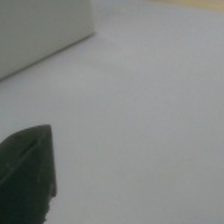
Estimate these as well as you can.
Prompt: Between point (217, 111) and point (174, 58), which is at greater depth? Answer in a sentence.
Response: Point (174, 58) lies farther out.

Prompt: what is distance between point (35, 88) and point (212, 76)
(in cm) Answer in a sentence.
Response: I get 19.4 cm.

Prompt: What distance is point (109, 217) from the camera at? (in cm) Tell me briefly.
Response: Roughly 22.0 cm.

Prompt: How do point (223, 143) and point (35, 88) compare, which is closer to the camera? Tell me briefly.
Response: point (223, 143)

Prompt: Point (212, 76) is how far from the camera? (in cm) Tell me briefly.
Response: Close to 32.9 cm.

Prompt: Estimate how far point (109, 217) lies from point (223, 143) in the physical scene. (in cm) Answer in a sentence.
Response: I get 10.5 cm.

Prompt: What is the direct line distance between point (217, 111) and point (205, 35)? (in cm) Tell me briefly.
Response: About 15.5 cm apart.

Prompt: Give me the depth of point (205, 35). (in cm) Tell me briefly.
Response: 40.3 cm from the camera.

